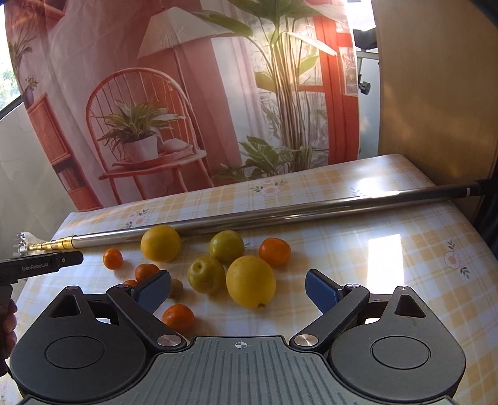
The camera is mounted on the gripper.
What does the large lemon seen at (251, 283) measure across? Give it in millimeters. Number only.
54
What does the yellow-green fruit seen at (206, 272) measure across? Give it in millimeters. Number only.
46
